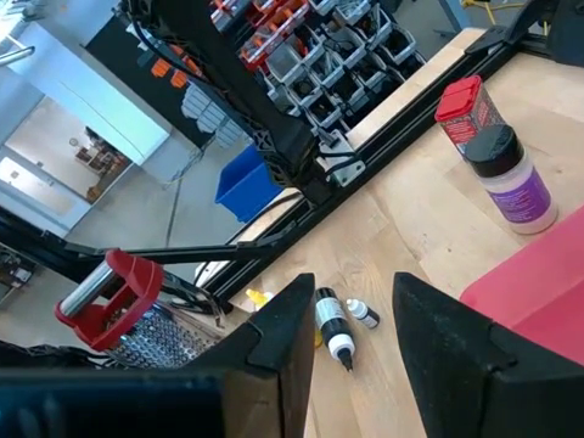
Q1. distance from fingertips to the small bottle seen at (495, 153)? Tell me briefly.
A1. About 10.8 in.

Q2. How far does the hand need to go straight ahead to be even with the tiny bottle seen at (330, 314)? Tell me briefly.
A2. Approximately 11.8 in.

Q3. On the wrist camera, does the arm need to shift up or down to be pointed dead at the tiny bottle seen at (330, 314)? Tell me briefly.
A3. Down from the camera's view.

